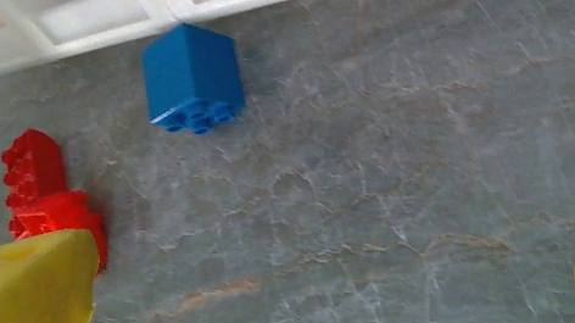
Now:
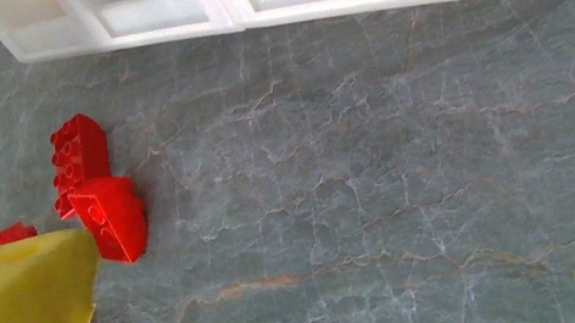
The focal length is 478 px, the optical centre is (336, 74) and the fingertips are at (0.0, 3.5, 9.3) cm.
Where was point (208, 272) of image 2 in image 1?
[170, 283]
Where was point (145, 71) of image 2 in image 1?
[97, 79]
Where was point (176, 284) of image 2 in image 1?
[138, 298]
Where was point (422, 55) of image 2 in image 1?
[371, 37]
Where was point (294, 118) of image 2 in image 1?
[246, 114]
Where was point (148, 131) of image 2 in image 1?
[102, 140]
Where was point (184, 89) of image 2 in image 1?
[136, 94]
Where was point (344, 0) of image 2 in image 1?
out of view
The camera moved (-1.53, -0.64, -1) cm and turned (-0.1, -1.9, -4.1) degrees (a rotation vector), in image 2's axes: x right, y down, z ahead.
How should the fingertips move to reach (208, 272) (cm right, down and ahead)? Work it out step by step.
Match in image 1: (170, 283)
Lens distortion: small
Corrected for the turn = (170, 283) rotated by (0.1, 1.9, 4.1) degrees = (173, 268)
Shift in x = 173 - 208 = -35 px
Pixels from centre = 173 - 336 = -163 px
Depth = (focal length × move right - pixels from centre × move ahead) / shift = (478 × (-1.53) - (-163) × (-1)) / (-35) = (-731.34 - 163) / (-35) = -894.34 / (-35) = 25.6 cm
Right of the camera ≈ -6.9 cm
Down from the camera ≈ 10.7 cm
From the fingertips = (right, down, depth) - fingertips = (-6.9, 10.7, 25.6) - (0.0, 3.5, 9.3) = (-6.9, 7.2, 16.3) cm
Between the fingers? no
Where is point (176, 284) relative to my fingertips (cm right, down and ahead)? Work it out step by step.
Match in image 1: (138, 298)
Lens distortion: small
Corrected for the turn = (138, 298) rotated by (0.1, 1.9, 4.1) degrees = (141, 280)
Shift in x = 141 - 176 = -35 px
Pixels from centre = 141 - 336 = -195 px
Depth = (focal length × move right - pixels from centre × move ahead) / shift = (478 × (-1.53) - (-195) × (-1)) / (-35) = (-731.34 - 195) / (-35) = -926.34 / (-35) = 26.5 cm
Right of the camera ≈ -9.0 cm
Down from the camera ≈ 11.8 cm
From the fingertips = (right, down, depth) - fingertips = (-9.0, 11.8, 26.5) - (0.0, 3.5, 9.3) = (-9.0, 8.3, 17.2) cm
Between the fingers? no
